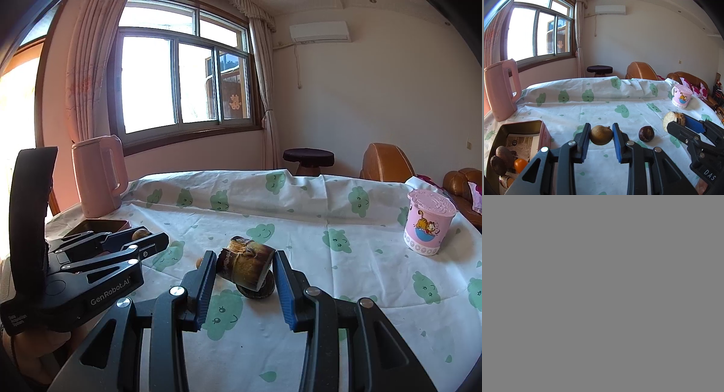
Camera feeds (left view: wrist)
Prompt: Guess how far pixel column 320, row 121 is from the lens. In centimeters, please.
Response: 204.1 centimeters.

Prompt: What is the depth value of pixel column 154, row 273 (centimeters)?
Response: 22.2 centimeters.

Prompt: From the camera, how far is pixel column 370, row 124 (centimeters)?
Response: 168.8 centimeters.

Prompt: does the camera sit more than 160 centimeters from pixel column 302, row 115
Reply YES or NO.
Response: YES.

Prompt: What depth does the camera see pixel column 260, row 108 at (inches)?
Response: 83.0 inches.

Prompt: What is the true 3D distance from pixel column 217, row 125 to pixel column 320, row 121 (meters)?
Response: 1.322 meters.

